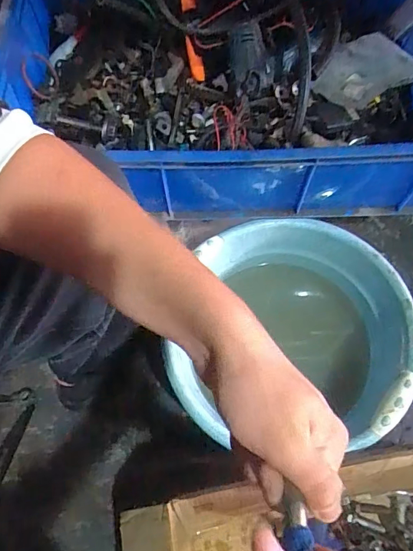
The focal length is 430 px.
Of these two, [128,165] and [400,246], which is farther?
[400,246]

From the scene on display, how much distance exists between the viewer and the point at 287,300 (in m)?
1.121

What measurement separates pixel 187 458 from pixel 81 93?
625 mm

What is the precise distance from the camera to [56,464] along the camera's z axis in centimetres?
74.6

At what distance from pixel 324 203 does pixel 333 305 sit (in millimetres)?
472

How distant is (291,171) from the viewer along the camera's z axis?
1.923ft

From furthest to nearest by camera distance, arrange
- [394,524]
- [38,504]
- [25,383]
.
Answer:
[25,383] > [38,504] > [394,524]

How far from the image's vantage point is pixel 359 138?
62.2cm

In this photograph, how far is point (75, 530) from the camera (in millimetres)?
697

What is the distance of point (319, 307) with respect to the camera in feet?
3.620

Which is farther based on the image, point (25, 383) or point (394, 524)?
point (25, 383)

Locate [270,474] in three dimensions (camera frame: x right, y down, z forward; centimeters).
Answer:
(3.5, 10.8, 23.2)

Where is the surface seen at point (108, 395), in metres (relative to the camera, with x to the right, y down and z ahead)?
(-0.178, 0.216, 0.778)

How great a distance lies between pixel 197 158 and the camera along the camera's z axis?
55.6 cm

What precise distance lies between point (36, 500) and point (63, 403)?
0.159m

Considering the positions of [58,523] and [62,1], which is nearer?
[58,523]

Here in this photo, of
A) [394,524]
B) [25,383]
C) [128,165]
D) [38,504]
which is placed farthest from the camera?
[25,383]

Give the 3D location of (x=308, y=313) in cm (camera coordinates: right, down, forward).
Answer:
(26.6, 9.9, 112.4)

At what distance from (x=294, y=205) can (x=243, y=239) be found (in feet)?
0.370

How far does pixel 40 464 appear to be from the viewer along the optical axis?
74.4cm

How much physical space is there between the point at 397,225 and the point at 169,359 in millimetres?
549

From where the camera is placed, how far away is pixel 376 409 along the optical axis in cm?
59.6

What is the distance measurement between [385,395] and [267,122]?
428 millimetres
